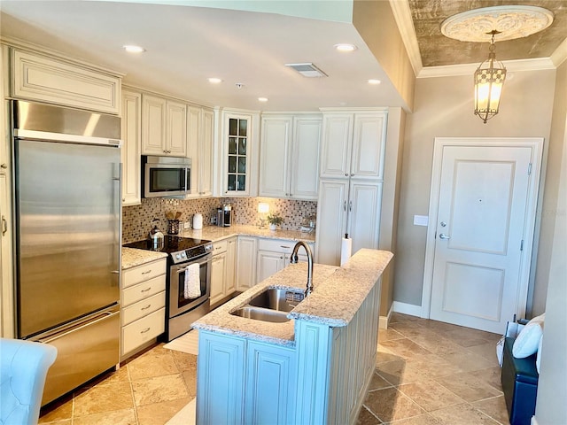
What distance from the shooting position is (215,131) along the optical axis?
498 centimetres

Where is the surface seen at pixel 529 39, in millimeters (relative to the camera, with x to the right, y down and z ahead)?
(2142, -1509, 3473)

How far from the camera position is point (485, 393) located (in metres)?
3.24

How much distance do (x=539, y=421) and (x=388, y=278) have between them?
6.80 feet

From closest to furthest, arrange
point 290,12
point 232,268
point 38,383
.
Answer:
1. point 38,383
2. point 290,12
3. point 232,268

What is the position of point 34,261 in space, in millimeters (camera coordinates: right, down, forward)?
(-1572, 311, 2521)

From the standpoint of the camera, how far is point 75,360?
288 cm

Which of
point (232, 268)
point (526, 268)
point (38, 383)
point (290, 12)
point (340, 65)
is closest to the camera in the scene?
point (38, 383)

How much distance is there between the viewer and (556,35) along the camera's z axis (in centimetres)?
336

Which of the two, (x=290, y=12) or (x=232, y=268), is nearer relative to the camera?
(x=290, y=12)

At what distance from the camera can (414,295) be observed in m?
4.88

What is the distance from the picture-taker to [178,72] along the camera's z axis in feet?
10.0

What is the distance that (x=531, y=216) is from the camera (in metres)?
4.22

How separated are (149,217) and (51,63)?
82.9 inches

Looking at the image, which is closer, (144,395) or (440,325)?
(144,395)

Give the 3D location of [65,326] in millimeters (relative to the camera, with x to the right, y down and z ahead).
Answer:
(-1512, 788, 2760)

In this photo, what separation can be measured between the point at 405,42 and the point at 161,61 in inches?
80.0

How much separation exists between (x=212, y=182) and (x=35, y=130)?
2.66 m

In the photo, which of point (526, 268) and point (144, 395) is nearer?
point (144, 395)

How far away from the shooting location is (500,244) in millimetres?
4402

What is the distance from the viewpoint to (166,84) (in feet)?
11.6

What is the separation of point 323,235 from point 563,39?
2.91 metres

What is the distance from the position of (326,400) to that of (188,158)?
3223 millimetres
